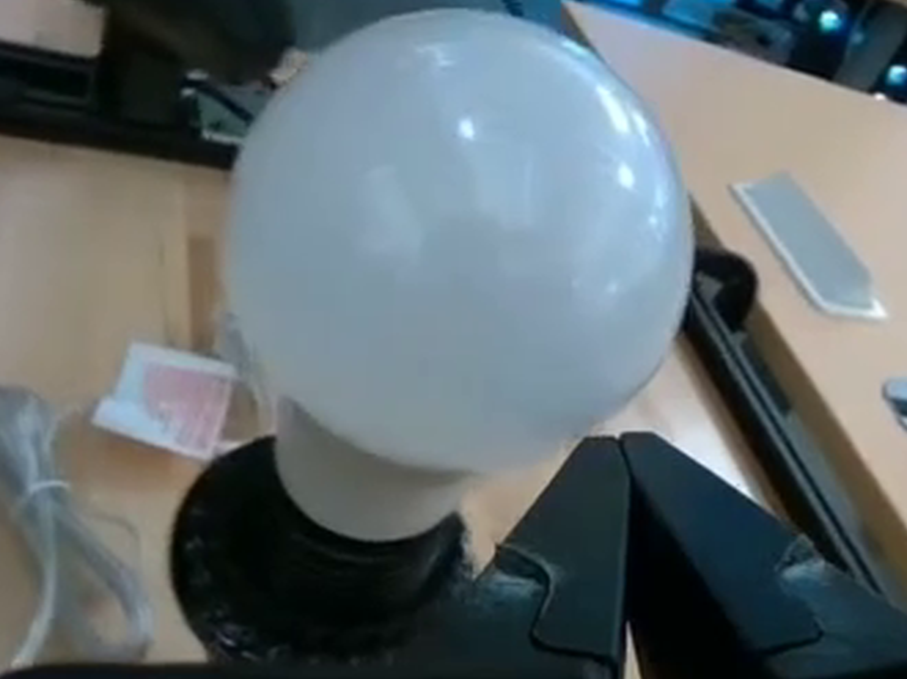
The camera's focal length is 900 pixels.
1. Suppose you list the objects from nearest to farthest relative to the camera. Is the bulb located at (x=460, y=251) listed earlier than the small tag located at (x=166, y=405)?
Yes.
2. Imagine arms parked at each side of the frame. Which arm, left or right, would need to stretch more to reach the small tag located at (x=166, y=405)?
Right.
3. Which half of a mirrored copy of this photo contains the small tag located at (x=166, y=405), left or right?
Right.
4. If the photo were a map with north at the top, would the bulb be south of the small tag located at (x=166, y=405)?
No.
